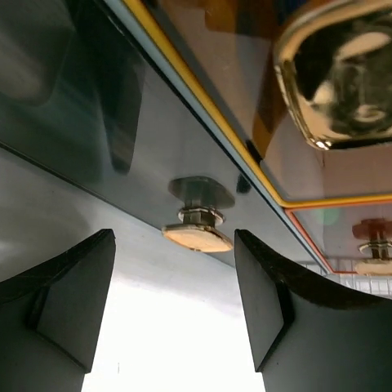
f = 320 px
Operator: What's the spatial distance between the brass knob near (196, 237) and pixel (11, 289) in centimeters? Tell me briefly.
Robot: ~8.7 centimeters
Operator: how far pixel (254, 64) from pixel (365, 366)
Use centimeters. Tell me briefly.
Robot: ~5.6 centimeters
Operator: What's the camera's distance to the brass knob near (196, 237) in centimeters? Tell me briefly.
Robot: Roughly 15.1 centimeters from the viewpoint.
